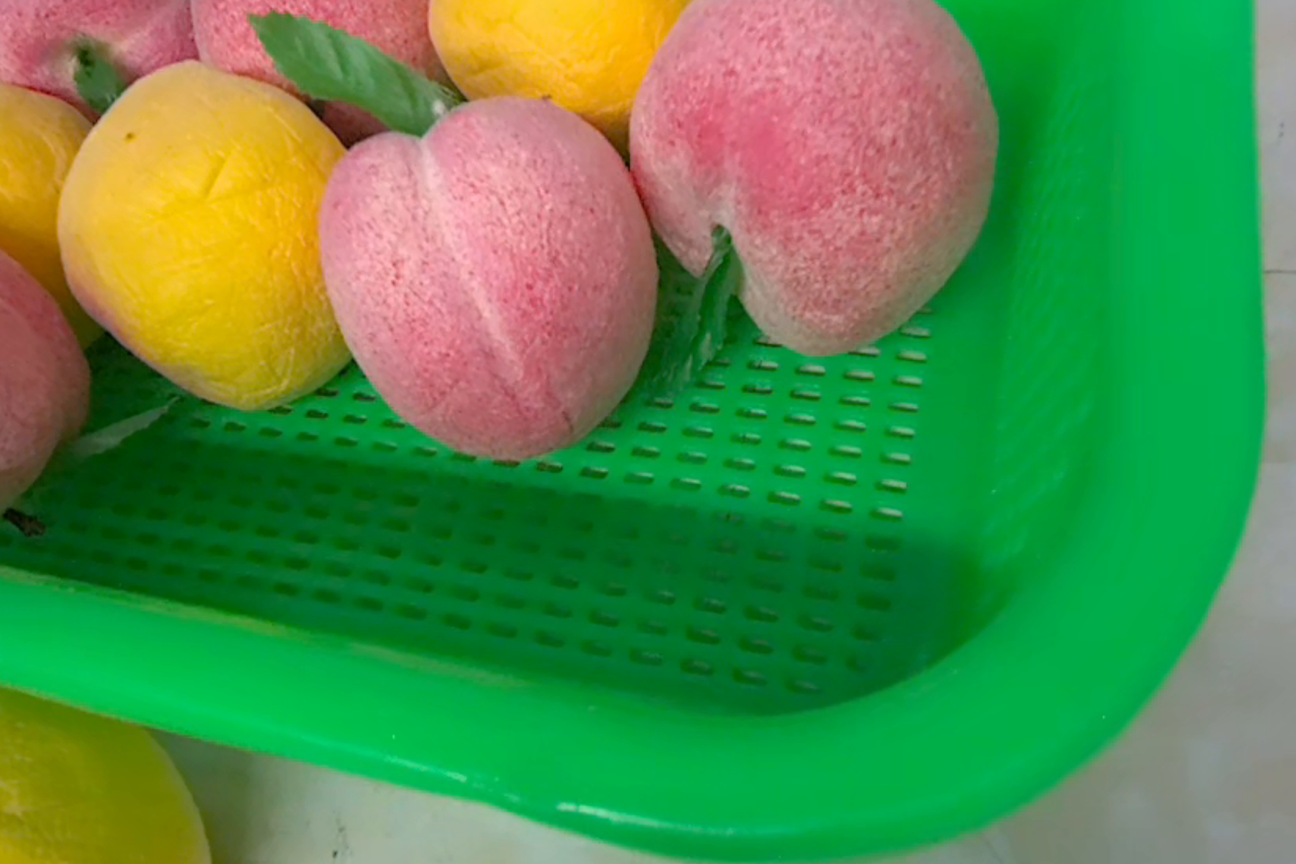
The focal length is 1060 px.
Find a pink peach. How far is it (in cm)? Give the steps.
Pixel: (816, 120)
Edge pixels: (681, 19), (959, 262)
Span in pixels = √((959 − 681)² + (262 − 19)²) = 369 px
Actual span ≈ 7.5 cm
Distance = focal length × actual span ÷ span in pixels = 1060 × 7.5 ÷ 369 = 21.5 cm
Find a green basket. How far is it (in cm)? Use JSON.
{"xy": [773, 630], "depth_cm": 23.3}
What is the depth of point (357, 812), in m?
0.24
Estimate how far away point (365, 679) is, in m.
0.15
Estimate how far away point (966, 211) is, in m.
0.22
